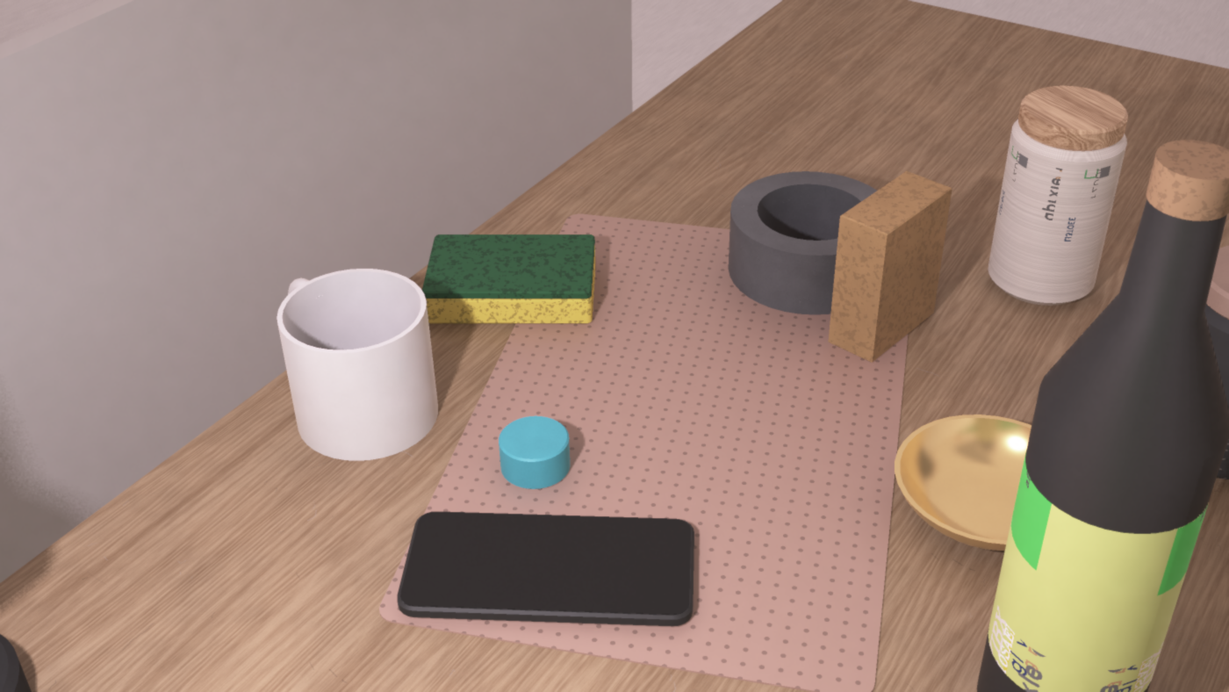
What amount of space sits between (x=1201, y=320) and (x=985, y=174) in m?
0.587

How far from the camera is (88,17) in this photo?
972 mm

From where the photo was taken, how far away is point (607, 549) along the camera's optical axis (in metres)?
0.763

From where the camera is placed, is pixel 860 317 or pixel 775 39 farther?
pixel 775 39

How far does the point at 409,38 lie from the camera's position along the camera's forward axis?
127.1 centimetres

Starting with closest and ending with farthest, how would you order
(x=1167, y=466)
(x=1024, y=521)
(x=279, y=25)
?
(x=1167, y=466) → (x=1024, y=521) → (x=279, y=25)

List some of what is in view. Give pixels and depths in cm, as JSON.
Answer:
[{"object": "bowl", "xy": [965, 476], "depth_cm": 81.4}, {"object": "phone", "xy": [549, 569], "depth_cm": 75.1}]

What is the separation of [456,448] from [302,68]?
0.463 m

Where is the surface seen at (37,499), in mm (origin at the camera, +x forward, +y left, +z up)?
(1064, 439, -117)

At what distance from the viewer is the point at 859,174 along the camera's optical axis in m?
1.109

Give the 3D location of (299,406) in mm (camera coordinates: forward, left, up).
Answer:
(834, 188, -36)

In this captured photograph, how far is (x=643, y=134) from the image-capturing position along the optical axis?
45.99 inches

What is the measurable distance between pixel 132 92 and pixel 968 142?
65.6 cm

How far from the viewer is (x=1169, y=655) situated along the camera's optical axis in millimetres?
709

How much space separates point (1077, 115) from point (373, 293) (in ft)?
1.515

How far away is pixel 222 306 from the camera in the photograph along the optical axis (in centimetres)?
117.1

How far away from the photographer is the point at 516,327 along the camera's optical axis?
0.945m

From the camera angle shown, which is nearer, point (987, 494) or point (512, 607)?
point (512, 607)
